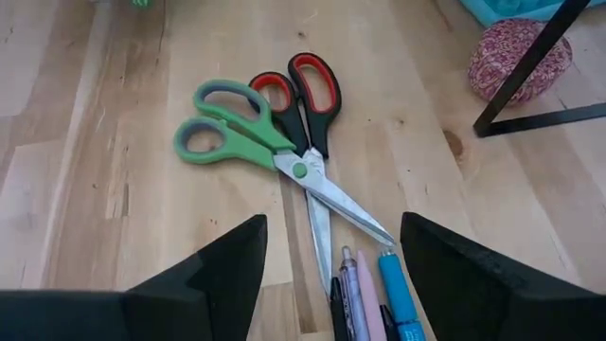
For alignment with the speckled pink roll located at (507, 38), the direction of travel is right.
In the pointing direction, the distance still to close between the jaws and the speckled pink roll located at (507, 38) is 5.8 inches.
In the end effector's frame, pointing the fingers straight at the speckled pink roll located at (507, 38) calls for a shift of 5.4 inches right and 2.8 inches up.
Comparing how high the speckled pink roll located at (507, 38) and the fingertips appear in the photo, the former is higher.
